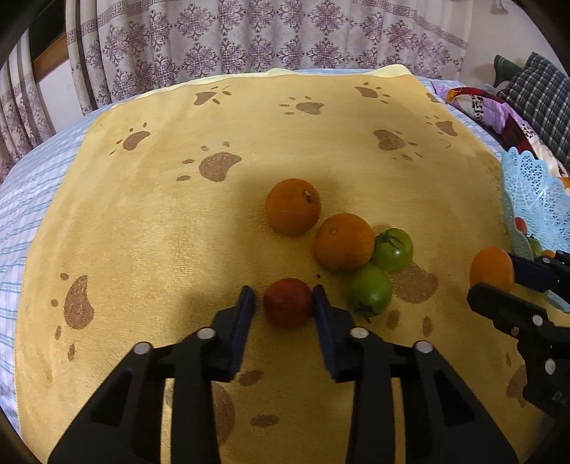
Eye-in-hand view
- distance from camera to the spot at (456, 229)?
- The camera is 14.8cm from the spot at (456, 229).
- distance from the spot at (97, 280) to the spot at (456, 229)?
- Close to 29.5cm.
- Estimate the true distance between the spot at (178, 213) and the spot at (307, 307).
- Approximately 11.6cm.
- Check: the spot at (178, 213) nearer than 20cm to camera? (yes/no)
- yes
